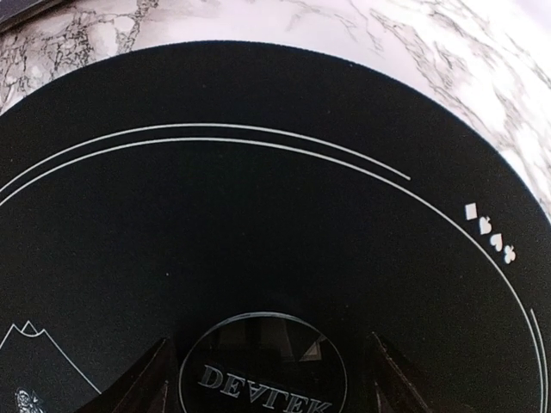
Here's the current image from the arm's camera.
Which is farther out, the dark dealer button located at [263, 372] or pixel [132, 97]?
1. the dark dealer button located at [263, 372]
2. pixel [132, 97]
2
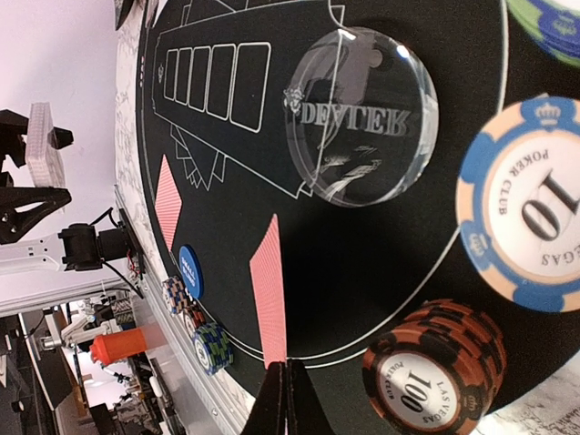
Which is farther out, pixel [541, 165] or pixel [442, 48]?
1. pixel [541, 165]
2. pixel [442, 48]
2
